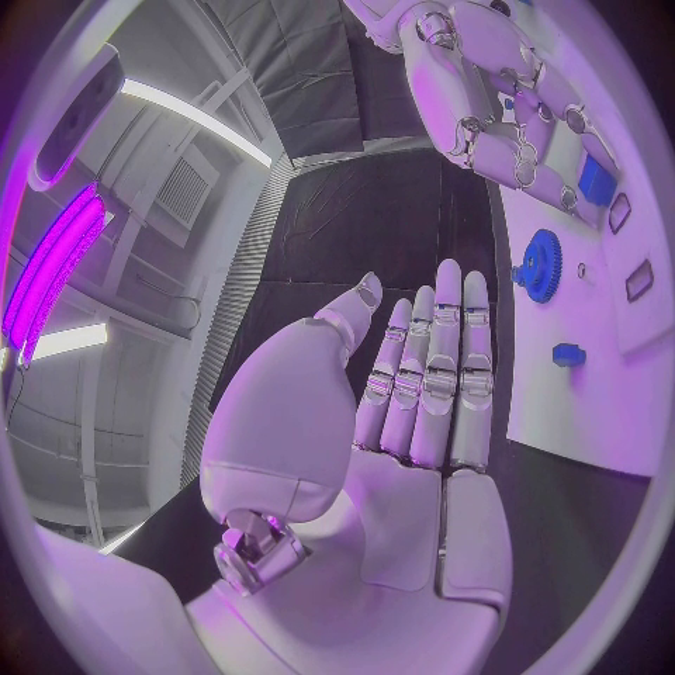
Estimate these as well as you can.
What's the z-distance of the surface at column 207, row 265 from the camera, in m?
Maybe 1.550 meters.
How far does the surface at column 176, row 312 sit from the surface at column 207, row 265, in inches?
Around 20.9 inches.
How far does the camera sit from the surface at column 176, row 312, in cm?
Its depth is about 152.6 centimeters.
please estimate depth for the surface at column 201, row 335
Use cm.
142.5 centimeters or so.
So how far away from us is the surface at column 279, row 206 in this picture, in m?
Somewhere near 1.290 meters.
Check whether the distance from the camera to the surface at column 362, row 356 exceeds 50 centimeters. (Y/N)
Y
